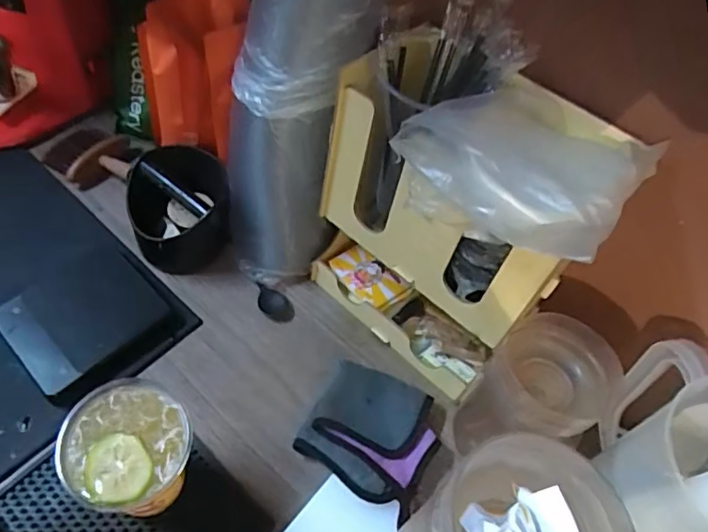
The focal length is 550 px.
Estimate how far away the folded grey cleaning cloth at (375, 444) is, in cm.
54.7
